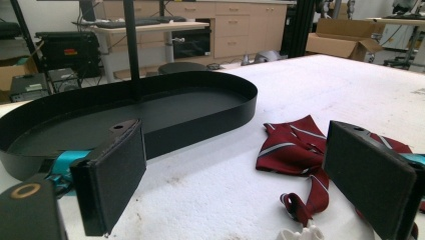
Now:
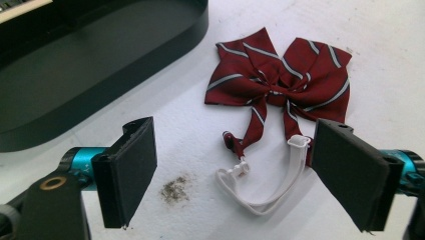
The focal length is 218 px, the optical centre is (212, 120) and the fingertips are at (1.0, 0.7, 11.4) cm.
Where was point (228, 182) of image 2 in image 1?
out of view
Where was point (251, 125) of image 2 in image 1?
[313, 192]
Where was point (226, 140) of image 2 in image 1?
[286, 203]
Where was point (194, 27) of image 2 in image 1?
[241, 108]
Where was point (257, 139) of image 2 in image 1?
[322, 208]
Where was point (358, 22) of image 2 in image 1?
[399, 124]
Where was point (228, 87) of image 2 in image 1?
[281, 154]
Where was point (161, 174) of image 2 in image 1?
[206, 233]
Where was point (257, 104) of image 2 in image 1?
[315, 174]
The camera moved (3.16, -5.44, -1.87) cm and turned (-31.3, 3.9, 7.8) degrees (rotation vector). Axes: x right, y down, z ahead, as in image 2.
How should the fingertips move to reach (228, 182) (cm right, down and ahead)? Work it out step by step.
Same point in image 1: out of view, so can't triangulate
Depth ≈ 17.3 cm
Right of the camera = (x - centre x) × depth / focal length = (228 - 212) × 17.3 / 218 = 1.3 cm
Down from the camera = (y - centre y) × depth / focal length = (182 - 120) × 17.3 / 218 = 4.9 cm
Offset = (right, down, depth) - fingertips = (1.3, 4.9, 17.3) - (1.0, 0.7, 11.4) = (0.3, 4.2, 5.9) cm
Would the fingertips close on that exact spot? no
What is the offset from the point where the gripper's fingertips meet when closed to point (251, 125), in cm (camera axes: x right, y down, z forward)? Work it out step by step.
Same point in image 1: (313, 192)
Lens distortion: small
Without the rotation = (313, 192) rotated by (31.3, -3.9, -7.8) degrees = (295, 57)
Shift in y = 57 - 125 = -68 px
Pixels from centre = 57 - 120 = -63 px
Depth = (focal length × move down - pixels from centre × move ahead) / shift = (218 × (-5.44) - (-63) × (-1.87)) / (-68) = (-1185.92 - 117.81) / (-68) = -1303.73 / (-68) = 19.2 cm
Right of the camera = (x - centre x) × depth / focal length = (251 - 212) × 19.2 / 218 = 3.4 cm
Down from the camera = (y - centre y) × depth / focal length = (125 - 120) × 19.2 / 218 = 0.4 cm
Offset = (right, down, depth) - fingertips = (3.4, 0.4, 19.2) - (1.0, 0.7, 11.4) = (2.4, -0.3, 7.8) cm
Would the fingertips close on that exact spot? no
